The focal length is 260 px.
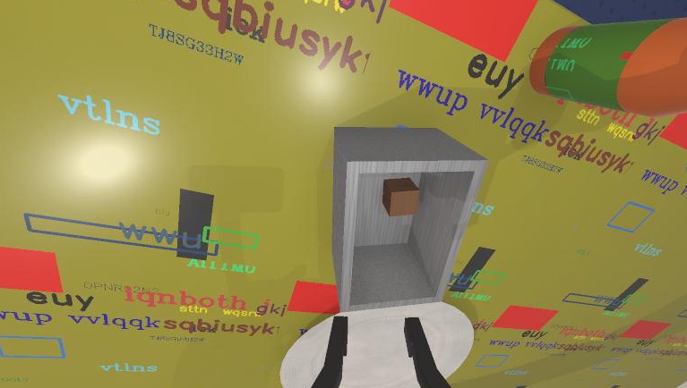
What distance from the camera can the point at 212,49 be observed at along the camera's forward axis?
0.165 meters

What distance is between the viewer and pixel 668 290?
15.29 inches

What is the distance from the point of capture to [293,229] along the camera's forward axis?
0.239 m

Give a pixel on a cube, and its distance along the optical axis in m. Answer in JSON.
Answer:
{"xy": [400, 197], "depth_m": 0.205}

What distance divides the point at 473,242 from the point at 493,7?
0.212 meters

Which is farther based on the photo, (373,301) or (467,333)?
(467,333)

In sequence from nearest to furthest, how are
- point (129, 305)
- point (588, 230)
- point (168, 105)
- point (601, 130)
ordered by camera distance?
1. point (168, 105)
2. point (601, 130)
3. point (129, 305)
4. point (588, 230)

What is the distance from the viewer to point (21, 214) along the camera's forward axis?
0.201 metres

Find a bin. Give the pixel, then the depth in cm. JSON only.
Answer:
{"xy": [400, 243], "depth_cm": 26.0}

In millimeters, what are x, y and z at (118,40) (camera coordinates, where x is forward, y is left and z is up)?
(158, 131, 89)

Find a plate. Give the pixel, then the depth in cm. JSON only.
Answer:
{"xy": [378, 354], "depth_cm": 35.4}

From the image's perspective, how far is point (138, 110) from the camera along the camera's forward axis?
17.7 centimetres

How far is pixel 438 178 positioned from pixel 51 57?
0.253 metres

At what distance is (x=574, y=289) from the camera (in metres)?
0.350

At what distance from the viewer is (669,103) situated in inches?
4.94

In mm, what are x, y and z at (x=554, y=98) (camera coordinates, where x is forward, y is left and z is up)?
(209, -175, 78)

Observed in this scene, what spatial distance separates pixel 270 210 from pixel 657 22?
26.7 centimetres

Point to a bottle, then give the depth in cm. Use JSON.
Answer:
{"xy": [639, 65], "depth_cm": 12.8}

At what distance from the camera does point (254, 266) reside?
0.835 ft

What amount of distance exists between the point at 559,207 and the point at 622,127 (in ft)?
0.295
